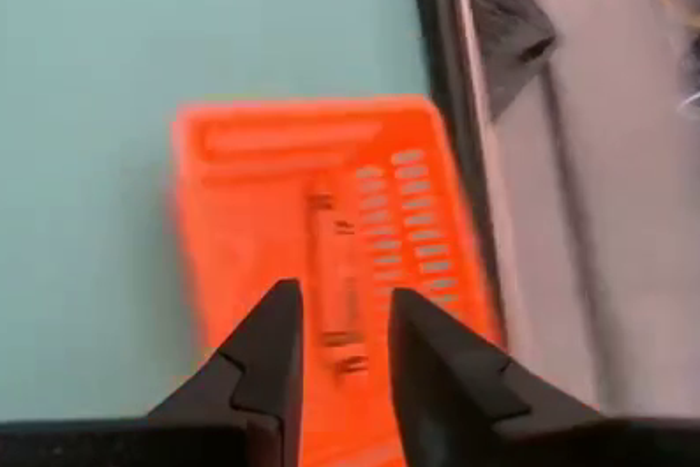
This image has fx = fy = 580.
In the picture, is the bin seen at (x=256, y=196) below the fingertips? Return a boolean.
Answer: false
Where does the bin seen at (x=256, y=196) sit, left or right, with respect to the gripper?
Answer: left
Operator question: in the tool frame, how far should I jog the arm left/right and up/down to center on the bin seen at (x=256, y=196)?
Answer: left: 3.0 cm, down: 2.4 cm
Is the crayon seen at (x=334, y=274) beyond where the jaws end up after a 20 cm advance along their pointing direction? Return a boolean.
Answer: false
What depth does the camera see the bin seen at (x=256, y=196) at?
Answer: about 25.0 cm
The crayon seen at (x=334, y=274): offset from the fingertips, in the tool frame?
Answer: right: 0.4 cm, down: 6.0 cm, forward: 13.8 cm
